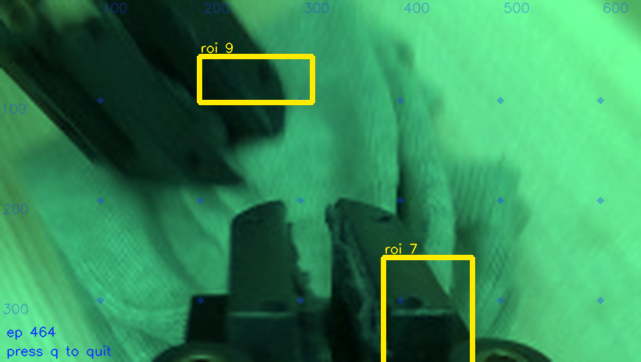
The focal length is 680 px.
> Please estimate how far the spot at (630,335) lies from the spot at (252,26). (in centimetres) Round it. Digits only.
11
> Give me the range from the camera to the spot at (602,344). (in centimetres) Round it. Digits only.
13
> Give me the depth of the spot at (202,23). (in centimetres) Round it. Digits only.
12
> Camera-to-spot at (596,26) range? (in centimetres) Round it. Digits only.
16
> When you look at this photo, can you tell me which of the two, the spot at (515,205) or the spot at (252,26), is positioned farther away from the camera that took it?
spot at (252,26)
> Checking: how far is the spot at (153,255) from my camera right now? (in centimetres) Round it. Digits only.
13
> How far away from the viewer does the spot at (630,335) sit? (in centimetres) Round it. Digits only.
13
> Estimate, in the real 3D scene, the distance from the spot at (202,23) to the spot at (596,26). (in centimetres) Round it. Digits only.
9
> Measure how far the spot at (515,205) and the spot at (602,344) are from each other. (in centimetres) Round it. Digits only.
3
